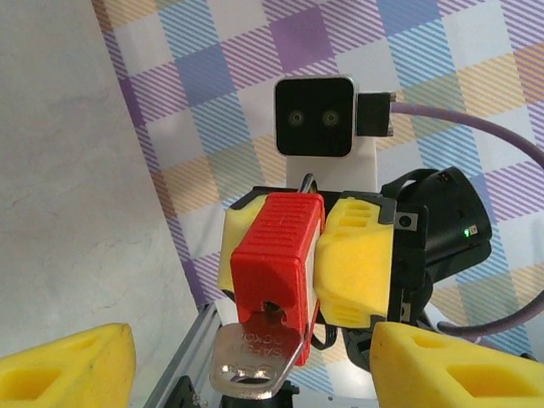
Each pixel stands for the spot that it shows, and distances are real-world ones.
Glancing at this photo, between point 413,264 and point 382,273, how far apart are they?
2.67 inches

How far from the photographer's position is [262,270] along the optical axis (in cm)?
10.9

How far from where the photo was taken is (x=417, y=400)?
0.073 meters

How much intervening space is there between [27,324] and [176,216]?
1.414ft

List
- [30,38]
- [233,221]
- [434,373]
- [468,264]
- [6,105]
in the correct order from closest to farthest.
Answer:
[434,373]
[233,221]
[468,264]
[6,105]
[30,38]

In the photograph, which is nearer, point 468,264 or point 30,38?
point 468,264

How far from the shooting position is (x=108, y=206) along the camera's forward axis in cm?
46.7

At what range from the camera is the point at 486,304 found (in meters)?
0.714

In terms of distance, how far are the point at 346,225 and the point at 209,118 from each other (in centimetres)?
57.9

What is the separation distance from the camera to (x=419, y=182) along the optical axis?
0.917 ft

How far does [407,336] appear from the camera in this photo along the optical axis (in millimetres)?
83

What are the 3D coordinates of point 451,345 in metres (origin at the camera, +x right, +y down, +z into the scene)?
(0.035, 0.028, 0.079)

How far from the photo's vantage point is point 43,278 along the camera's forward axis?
1.080 ft

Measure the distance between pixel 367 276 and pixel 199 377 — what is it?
51.4 cm

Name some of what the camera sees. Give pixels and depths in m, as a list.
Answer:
- red padlock (276, 264): 0.107 m

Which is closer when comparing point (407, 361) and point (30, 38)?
point (407, 361)

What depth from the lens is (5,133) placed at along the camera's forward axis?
1.090ft

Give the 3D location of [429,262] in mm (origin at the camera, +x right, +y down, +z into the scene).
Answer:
(108, 40, 277)
